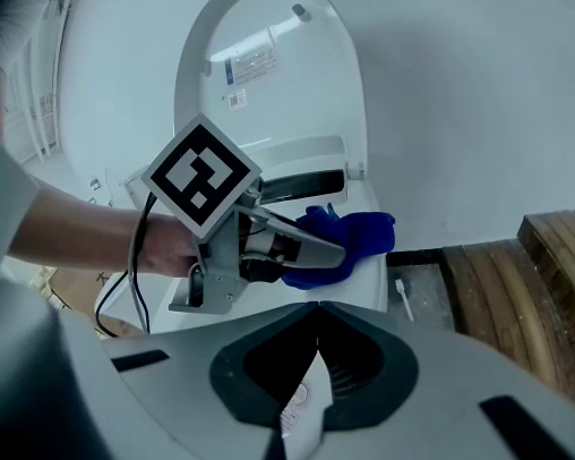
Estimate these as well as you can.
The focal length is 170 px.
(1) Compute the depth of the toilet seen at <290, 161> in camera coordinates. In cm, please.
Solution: 37.9 cm
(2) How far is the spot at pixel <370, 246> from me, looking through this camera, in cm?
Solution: 16.9 cm
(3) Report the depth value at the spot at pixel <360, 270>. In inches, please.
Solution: 7.3 in
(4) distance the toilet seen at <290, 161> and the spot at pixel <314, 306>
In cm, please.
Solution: 34.8 cm
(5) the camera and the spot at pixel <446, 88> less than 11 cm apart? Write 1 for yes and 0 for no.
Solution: 0
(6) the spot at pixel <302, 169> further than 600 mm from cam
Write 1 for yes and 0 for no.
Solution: 0
